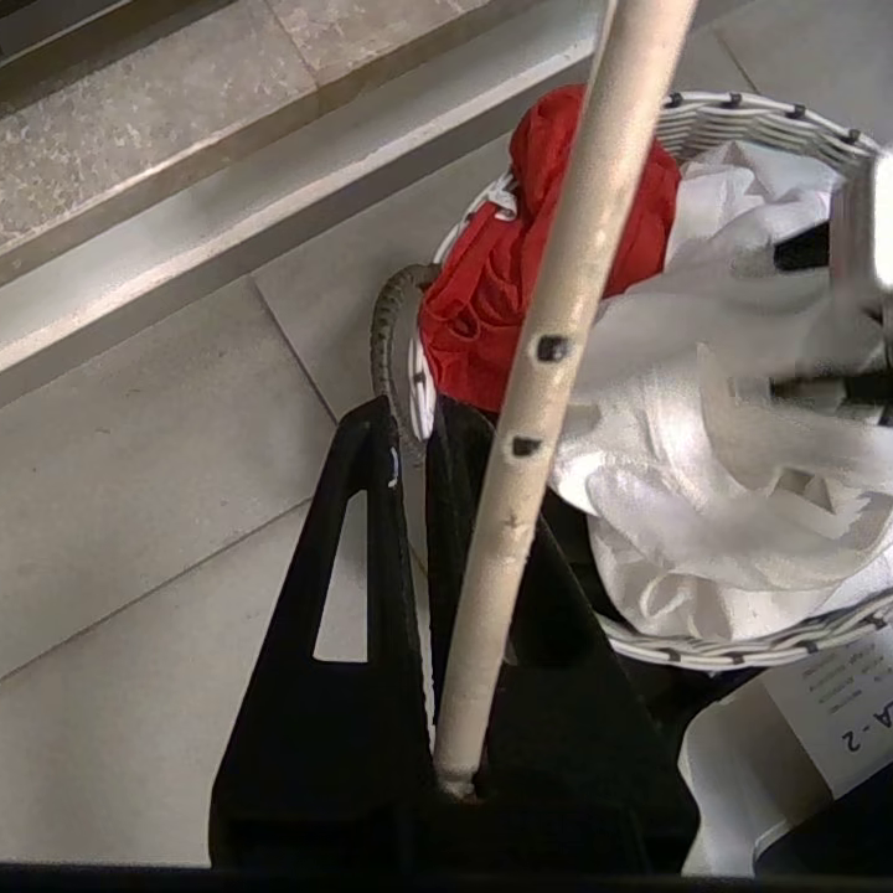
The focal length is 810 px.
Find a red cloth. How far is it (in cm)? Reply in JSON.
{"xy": [479, 295], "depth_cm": 49.7}
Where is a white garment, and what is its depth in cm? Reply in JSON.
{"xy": [749, 494], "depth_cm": 40.4}
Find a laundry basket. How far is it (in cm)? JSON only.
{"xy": [705, 119], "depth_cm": 52.7}
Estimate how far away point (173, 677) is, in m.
0.793
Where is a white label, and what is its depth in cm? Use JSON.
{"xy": [860, 705], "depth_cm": 54.8}
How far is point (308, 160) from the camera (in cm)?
73.0
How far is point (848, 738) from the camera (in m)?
0.546
